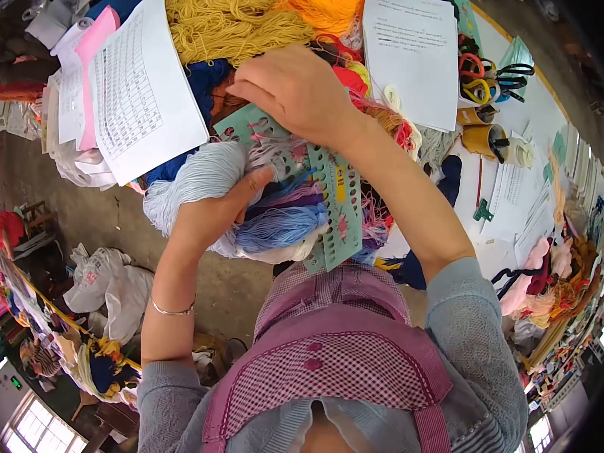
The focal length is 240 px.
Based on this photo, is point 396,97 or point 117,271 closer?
point 396,97

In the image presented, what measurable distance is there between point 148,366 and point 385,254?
23.82 inches

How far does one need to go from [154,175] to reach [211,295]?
1.306 m

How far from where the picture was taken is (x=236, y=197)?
0.225 meters

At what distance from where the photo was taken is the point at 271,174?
9.60 inches

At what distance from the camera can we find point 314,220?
295 millimetres

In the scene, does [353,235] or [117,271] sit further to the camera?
[117,271]

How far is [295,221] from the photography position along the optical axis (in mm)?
287

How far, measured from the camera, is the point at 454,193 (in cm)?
52.5

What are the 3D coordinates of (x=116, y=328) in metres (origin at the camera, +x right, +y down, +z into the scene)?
(-0.997, 0.568, 0.886)

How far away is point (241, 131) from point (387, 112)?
255 millimetres

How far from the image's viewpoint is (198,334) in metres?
1.593

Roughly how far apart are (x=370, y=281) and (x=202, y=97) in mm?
491

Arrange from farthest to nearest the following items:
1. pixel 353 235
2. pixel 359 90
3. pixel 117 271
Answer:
pixel 117 271, pixel 353 235, pixel 359 90

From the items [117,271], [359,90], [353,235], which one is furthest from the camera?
[117,271]

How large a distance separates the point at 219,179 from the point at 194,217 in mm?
45

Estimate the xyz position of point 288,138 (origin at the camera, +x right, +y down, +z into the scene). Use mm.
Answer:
(-14, -99, 250)

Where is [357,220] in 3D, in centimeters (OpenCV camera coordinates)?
(8.6, -0.9, 35.9)

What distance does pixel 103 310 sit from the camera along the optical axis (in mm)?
1142

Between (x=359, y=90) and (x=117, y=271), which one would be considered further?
(x=117, y=271)

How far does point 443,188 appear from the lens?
1.772 feet

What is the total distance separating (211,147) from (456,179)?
0.584 meters

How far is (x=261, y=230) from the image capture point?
0.959 ft
